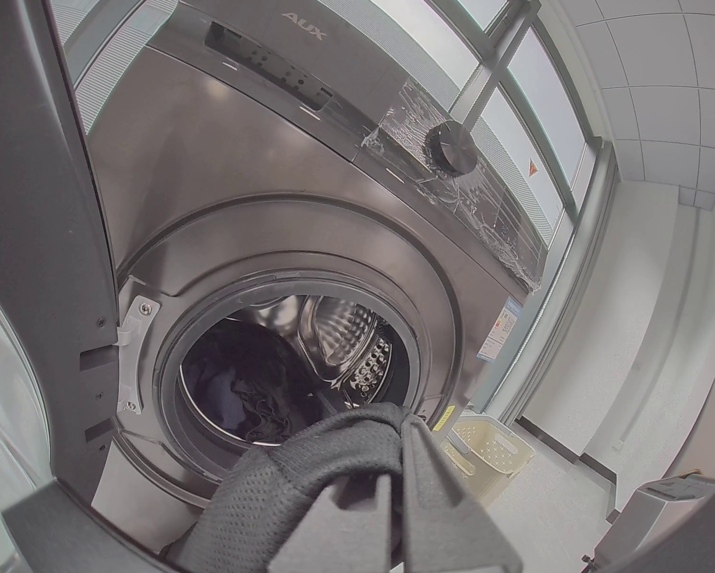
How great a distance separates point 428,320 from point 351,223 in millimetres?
157

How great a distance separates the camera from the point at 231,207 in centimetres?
18.7

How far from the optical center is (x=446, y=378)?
0.350m

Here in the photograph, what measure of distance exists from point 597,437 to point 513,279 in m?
2.556

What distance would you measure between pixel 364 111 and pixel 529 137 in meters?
1.827

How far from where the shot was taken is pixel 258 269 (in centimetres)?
21.3

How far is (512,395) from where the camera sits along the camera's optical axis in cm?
165.7

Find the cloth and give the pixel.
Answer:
(316, 482)

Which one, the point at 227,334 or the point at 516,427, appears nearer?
the point at 227,334

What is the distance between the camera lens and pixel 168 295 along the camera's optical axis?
0.621 feet

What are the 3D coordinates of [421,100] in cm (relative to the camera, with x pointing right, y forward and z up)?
(5.9, 20.7, 18.9)

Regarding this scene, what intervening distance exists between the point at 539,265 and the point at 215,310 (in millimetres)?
459

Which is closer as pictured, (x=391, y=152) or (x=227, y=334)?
(x=391, y=152)

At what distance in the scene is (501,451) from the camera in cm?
73.7

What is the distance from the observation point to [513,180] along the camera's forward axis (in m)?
1.341

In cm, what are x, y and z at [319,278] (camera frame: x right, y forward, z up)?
(-3.6, 23.1, 0.8)

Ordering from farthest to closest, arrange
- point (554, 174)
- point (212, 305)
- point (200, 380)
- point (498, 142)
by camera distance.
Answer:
point (554, 174)
point (498, 142)
point (200, 380)
point (212, 305)

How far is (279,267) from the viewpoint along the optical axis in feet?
0.721
